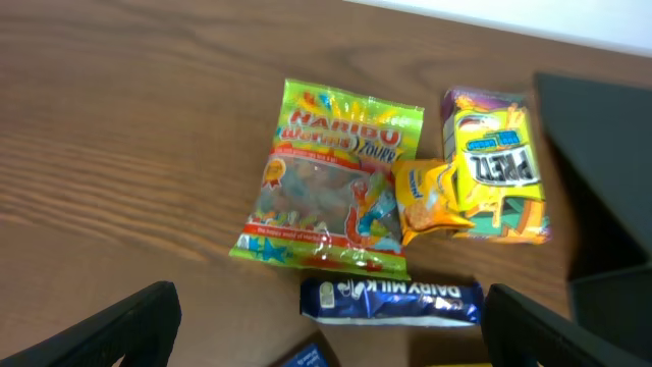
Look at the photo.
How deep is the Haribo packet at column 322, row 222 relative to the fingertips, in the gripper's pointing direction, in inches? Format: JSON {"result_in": 6.3}
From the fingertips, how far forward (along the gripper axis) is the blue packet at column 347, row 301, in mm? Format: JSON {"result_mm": 116}
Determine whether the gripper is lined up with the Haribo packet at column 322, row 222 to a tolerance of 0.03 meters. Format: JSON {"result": false}
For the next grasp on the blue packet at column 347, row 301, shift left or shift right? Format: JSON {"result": "right"}
